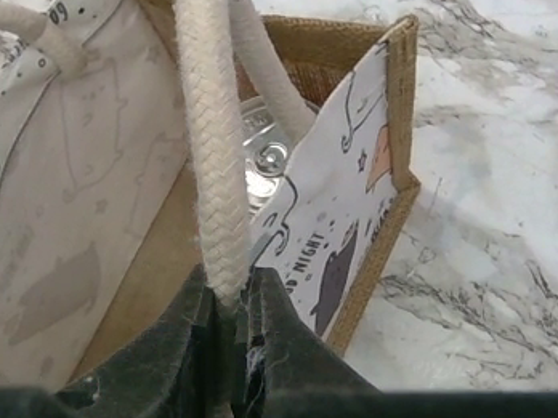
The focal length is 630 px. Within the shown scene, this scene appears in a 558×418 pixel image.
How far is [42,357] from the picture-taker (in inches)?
12.02

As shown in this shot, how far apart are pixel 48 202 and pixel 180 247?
0.098 meters

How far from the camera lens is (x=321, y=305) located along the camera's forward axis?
26.8 cm

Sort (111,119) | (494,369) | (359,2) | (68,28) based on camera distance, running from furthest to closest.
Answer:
(359,2) > (494,369) > (111,119) > (68,28)

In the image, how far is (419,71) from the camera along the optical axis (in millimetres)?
369

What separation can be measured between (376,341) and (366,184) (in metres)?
0.105

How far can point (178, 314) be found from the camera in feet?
0.352

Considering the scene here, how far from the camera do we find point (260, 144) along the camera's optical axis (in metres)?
0.244

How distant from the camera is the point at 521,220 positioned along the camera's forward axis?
0.334 meters

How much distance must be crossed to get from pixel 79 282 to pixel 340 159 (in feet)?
0.534

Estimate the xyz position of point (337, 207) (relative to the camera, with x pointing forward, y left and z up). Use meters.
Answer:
(0.235, -0.022, 0.001)

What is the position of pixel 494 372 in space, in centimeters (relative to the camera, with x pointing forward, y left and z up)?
(31.4, -10.6, -8.1)

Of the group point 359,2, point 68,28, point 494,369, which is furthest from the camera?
point 359,2

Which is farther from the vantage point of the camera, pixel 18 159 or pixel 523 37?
pixel 523 37

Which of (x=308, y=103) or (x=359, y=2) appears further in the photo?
(x=359, y=2)

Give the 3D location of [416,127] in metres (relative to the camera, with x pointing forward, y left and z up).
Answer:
(0.359, -0.077, 0.046)

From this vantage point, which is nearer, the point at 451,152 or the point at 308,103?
the point at 308,103

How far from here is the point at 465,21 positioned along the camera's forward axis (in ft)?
1.225

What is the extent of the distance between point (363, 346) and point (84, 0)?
212mm

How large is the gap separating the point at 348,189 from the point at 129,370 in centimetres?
16.5

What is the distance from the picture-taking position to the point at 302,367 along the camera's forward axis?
8.6cm

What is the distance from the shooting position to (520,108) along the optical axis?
1.155 feet

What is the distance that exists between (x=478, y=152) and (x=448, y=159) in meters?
0.017
